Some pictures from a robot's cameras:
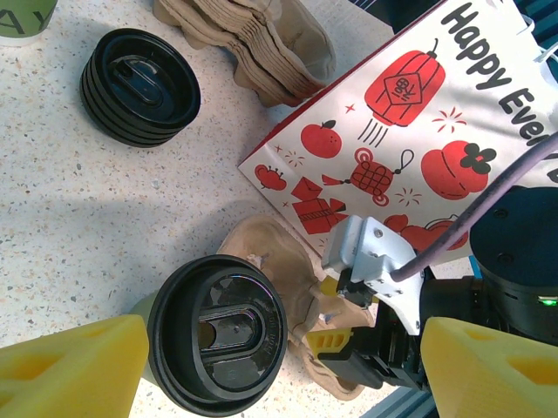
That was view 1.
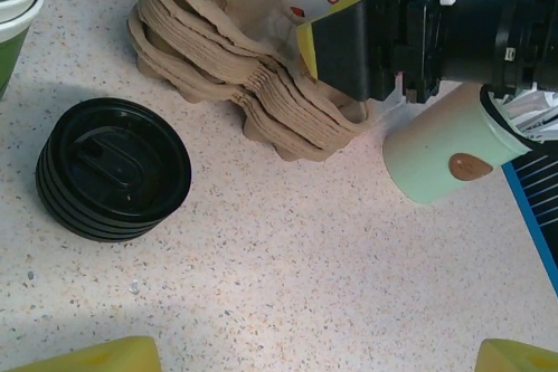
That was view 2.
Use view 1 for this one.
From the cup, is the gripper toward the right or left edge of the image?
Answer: right
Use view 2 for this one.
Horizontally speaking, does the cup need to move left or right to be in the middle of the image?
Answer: left
